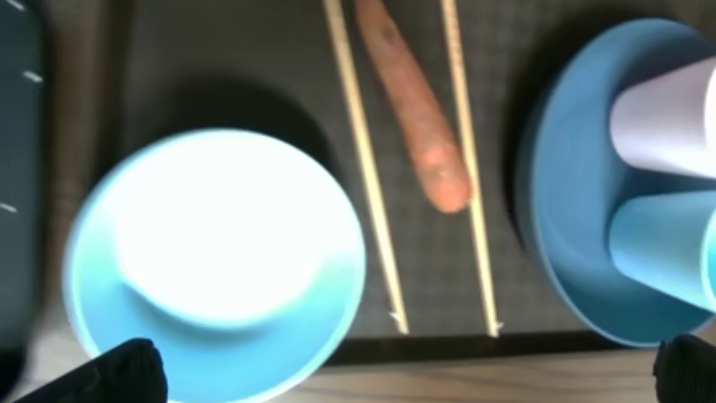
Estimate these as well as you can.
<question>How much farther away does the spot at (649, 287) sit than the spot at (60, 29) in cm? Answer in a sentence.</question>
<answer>Along the viewing axis, the spot at (649, 287) lies beyond the spot at (60, 29) by 10.0 cm.</answer>
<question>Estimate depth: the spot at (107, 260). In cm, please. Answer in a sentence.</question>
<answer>Relative to the camera, the spot at (107, 260) sits at a depth of 24.0 cm.</answer>
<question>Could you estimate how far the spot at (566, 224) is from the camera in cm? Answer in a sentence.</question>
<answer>Relative to the camera, the spot at (566, 224) sits at a depth of 33.8 cm.</answer>
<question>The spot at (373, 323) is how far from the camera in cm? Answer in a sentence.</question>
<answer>The range from the camera to the spot at (373, 323) is 30.1 cm.</answer>
